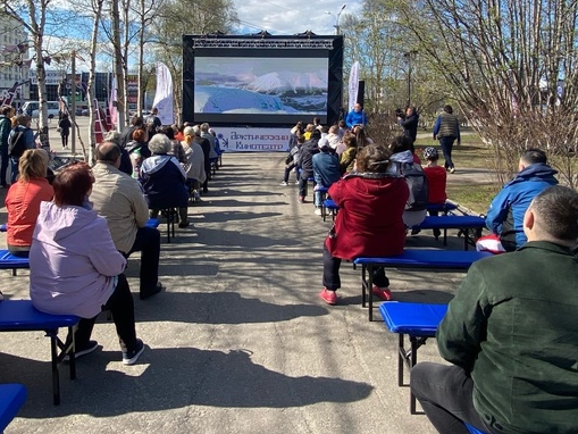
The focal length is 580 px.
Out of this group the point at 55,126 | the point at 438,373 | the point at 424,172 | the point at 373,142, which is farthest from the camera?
the point at 55,126

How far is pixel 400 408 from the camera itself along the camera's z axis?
11.8ft

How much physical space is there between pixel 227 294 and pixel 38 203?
1.90 metres

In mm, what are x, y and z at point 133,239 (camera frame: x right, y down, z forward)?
(-1343, 176, 4949)

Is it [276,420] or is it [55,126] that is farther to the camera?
[55,126]

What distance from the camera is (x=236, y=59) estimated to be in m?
18.7

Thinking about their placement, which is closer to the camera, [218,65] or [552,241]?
[552,241]

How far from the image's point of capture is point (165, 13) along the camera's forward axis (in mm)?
23637

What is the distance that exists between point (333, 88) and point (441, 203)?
1190cm

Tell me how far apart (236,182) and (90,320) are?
970 cm

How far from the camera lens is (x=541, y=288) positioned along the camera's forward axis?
225 cm

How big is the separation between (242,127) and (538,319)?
1736cm

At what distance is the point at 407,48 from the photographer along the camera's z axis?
13.7m

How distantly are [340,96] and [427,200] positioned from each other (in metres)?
12.8

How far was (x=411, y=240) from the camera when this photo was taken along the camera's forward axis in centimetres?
804

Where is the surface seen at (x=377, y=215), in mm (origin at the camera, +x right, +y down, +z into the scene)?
(734, -39, 5018)

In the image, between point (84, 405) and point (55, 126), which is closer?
point (84, 405)

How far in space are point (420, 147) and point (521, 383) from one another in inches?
859

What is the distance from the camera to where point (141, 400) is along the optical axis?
3549mm

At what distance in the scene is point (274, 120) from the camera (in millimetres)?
19053

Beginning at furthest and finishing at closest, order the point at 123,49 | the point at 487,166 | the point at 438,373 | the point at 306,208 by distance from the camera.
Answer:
the point at 123,49
the point at 487,166
the point at 306,208
the point at 438,373

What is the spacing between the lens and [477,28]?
38.7 ft

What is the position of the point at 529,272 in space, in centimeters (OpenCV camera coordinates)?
(88, 19, 227)
